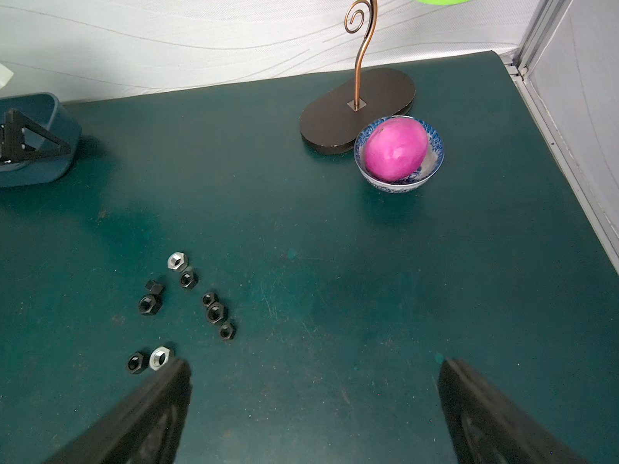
Someone faces the lens and wants the magenta ball. Starting from the silver nut located at (x=179, y=260), which way should they reach, their right or left? -> Left.
Which direction, left or right, in the image should the magenta ball be carried to place it onto the black nut located at (x=215, y=311)? -> Left.
If the silver nut located at (x=179, y=260) is the target, which direction of camera turn would worsen the aim, right or left? -> Right.
